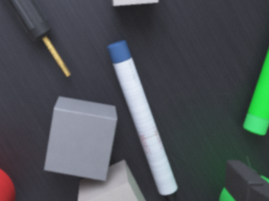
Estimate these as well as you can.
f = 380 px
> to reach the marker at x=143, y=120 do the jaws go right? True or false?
True
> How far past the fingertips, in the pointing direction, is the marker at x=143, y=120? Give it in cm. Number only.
12.7
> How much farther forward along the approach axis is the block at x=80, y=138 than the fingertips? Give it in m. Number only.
0.109
